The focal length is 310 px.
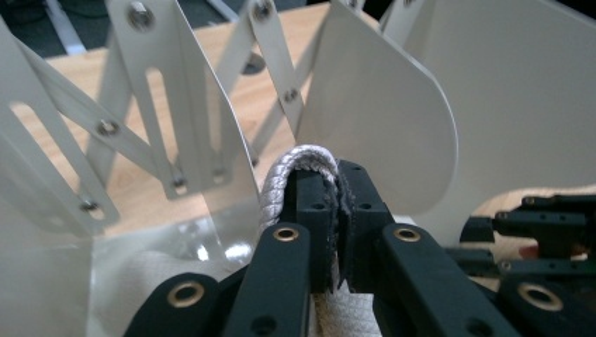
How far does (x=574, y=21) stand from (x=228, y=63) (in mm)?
161

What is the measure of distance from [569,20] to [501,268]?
0.485 feet

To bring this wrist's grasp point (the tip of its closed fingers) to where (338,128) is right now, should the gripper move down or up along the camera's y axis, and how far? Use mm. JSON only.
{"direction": "up", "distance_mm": 28}

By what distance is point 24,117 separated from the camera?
0.258 metres

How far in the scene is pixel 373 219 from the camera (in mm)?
78

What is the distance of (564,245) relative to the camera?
21.1 cm

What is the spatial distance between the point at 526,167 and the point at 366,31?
131 millimetres

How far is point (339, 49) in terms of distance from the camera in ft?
0.480

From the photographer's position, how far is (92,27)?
4.448ft

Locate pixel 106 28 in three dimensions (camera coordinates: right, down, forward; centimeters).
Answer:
(-86.7, -63.3, 136.9)

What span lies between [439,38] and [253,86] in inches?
7.91

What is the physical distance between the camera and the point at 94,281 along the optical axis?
0.192 metres

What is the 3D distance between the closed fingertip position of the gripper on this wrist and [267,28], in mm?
72

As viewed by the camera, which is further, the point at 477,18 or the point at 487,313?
the point at 477,18

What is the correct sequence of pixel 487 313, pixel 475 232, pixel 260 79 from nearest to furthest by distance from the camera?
pixel 487 313
pixel 475 232
pixel 260 79

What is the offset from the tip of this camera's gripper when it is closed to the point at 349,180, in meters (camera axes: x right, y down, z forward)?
(0.005, -0.003, -0.020)

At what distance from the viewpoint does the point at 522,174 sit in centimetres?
18.3

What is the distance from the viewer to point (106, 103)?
0.132 m

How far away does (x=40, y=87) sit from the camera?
0.112 meters

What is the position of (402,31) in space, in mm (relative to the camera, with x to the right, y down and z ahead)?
(64, -83, 184)

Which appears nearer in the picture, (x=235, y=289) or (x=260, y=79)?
(x=235, y=289)

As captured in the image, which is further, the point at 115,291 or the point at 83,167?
the point at 115,291

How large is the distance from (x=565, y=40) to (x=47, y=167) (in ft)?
0.849

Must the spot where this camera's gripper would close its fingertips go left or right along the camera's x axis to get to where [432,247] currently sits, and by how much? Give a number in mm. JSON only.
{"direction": "right", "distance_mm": 19}

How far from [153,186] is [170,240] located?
0.050m

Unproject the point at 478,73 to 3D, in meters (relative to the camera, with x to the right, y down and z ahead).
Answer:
(0.107, -0.056, 0.178)

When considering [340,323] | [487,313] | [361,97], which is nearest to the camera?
[487,313]
